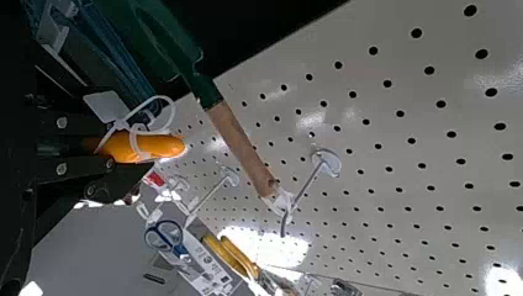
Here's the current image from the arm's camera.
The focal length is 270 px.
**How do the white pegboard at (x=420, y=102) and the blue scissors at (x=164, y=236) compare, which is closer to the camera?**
the white pegboard

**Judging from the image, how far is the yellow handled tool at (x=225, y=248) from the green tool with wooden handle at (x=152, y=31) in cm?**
about 30.2 cm

